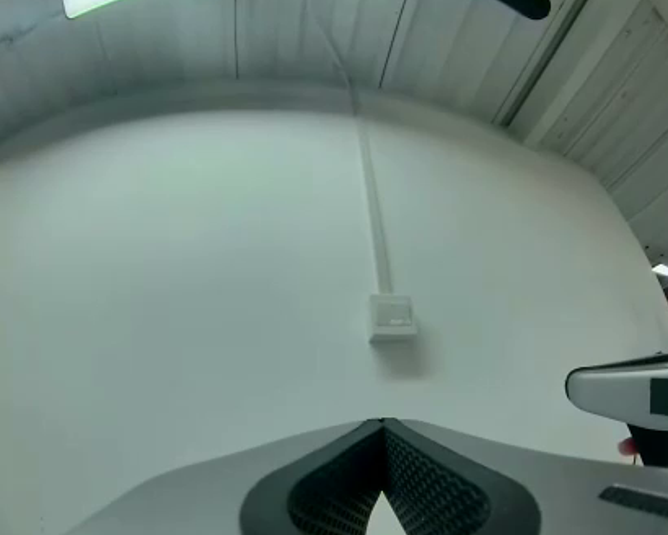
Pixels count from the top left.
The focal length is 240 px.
Which sits closer to the camera, the surface at (325, 136) or the switch box seen at (390, 315), in this frame?

The switch box seen at (390, 315)

The surface at (505, 170) vs the surface at (457, 242): is the first one farther from the camera?

Yes

Which would the camera see as farther away: the surface at (253, 253) or the surface at (313, 367)?

The surface at (253, 253)

distance from camera to the surface at (468, 229), in inches?

Approximately 25.5 inches

How much distance separates the camera from the surface at (222, 201), in inches?

Approximately 24.0 inches

